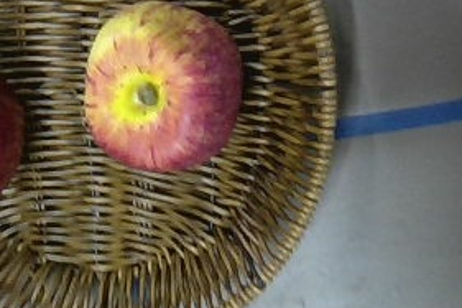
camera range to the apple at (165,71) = 31 centimetres
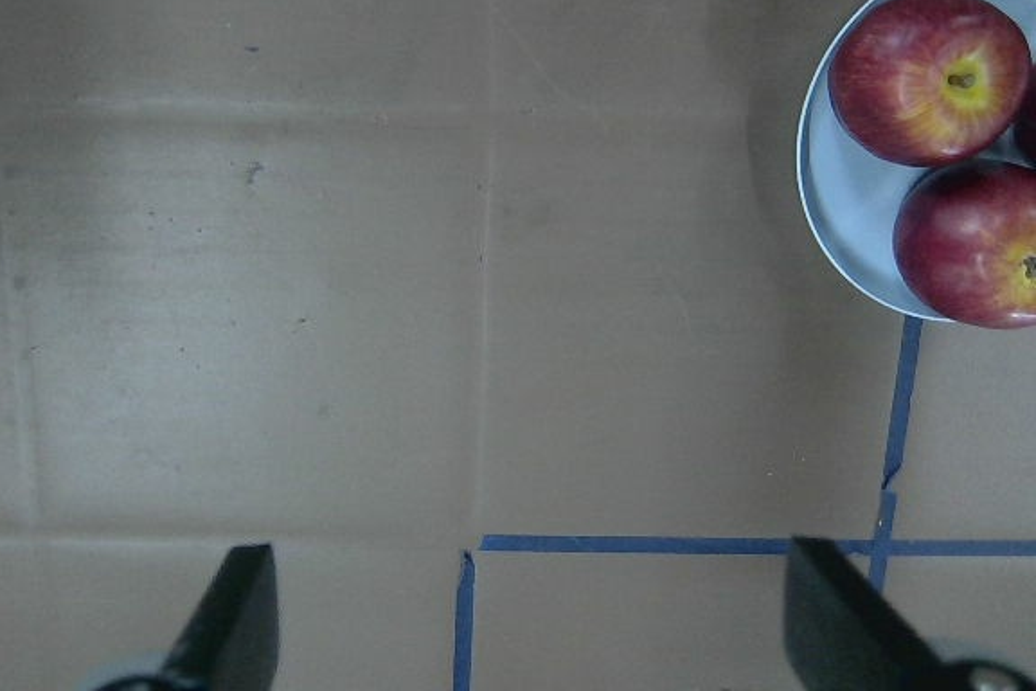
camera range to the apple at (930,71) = 35 centimetres
